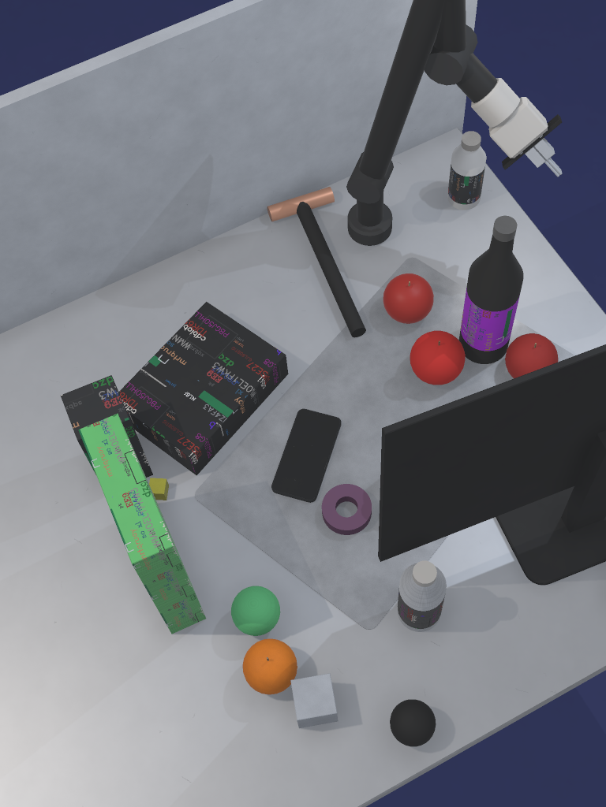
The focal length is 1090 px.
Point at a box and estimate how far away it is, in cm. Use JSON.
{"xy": [141, 523], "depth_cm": 126.6}
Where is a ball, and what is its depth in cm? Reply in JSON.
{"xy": [413, 723], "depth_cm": 137.2}
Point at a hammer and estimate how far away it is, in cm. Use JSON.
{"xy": [321, 250], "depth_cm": 175.4}
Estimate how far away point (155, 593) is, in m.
1.348
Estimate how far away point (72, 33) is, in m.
3.096
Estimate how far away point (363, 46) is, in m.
1.612
